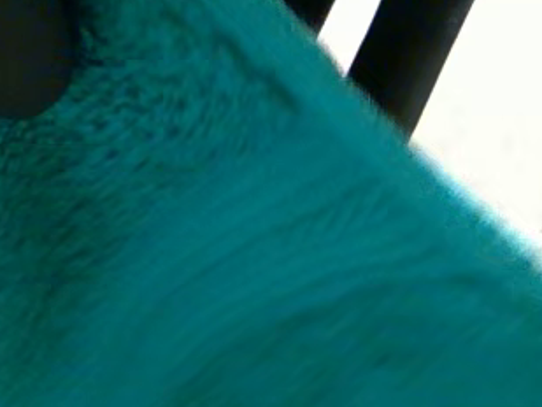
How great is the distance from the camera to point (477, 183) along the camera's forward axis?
62.1cm

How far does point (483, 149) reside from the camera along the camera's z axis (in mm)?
636

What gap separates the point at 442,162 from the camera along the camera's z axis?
627mm

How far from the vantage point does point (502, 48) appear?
68.8cm

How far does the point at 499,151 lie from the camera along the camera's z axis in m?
0.638

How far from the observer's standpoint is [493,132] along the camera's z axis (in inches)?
25.39

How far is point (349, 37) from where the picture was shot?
0.654 metres

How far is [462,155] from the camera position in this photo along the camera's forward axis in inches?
24.84

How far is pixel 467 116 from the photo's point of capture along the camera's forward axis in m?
0.649
